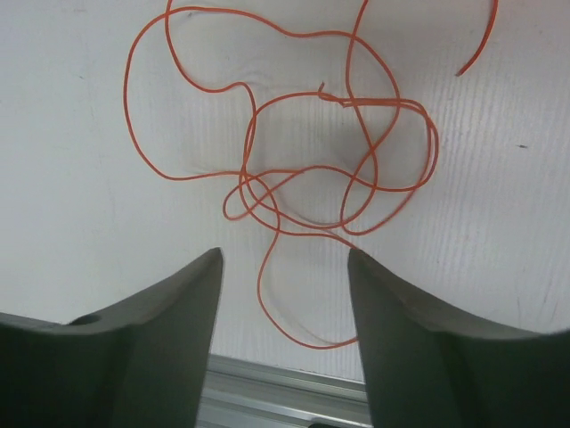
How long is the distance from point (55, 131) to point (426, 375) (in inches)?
12.46

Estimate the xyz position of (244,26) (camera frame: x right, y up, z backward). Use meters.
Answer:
(-0.027, 0.116, -0.220)

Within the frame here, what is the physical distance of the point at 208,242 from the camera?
10.67 inches

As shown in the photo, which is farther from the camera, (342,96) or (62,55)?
(62,55)

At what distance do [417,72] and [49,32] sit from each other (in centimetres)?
26.3

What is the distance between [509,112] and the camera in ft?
0.641

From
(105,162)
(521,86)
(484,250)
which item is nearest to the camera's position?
(521,86)

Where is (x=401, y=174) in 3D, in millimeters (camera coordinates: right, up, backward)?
(72, 23, -219)

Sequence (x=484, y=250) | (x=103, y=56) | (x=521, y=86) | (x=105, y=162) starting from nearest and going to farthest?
(x=521, y=86) → (x=484, y=250) → (x=103, y=56) → (x=105, y=162)

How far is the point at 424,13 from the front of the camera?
193mm

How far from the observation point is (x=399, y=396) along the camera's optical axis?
0.081 m

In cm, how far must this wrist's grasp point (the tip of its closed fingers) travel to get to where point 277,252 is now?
11.0

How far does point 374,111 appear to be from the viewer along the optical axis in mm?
213

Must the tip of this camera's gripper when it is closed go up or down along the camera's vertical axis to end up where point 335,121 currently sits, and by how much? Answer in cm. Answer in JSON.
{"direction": "up", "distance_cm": 7.4}

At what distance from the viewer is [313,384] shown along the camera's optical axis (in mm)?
285

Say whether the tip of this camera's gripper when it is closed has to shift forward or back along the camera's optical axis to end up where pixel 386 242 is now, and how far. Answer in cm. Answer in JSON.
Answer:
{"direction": "forward", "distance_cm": 8.5}

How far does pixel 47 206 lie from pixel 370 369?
31.0cm

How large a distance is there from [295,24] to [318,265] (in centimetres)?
15.9

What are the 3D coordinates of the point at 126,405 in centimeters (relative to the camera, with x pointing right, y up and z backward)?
(-3.1, -3.7, -6.5)

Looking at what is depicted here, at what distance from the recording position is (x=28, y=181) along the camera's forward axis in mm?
300

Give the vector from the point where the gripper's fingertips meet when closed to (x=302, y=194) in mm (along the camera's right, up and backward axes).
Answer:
(12, 29, -91)

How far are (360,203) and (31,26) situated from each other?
276mm

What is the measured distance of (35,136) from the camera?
286 mm

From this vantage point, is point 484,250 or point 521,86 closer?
point 521,86

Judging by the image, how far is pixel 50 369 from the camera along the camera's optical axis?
0.150ft

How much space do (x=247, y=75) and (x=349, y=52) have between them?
6.7cm

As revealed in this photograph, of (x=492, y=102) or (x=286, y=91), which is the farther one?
(x=286, y=91)
